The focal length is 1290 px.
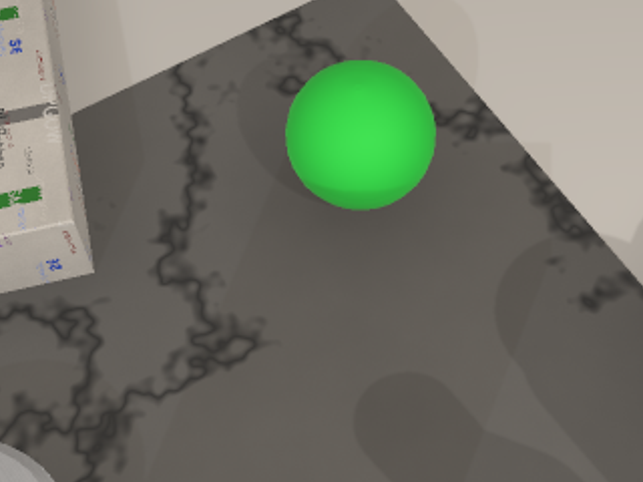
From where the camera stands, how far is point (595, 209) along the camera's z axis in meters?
0.50

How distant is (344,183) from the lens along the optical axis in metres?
0.47

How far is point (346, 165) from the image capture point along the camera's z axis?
46.4cm

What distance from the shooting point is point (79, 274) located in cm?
49.4

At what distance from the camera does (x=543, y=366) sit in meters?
0.46
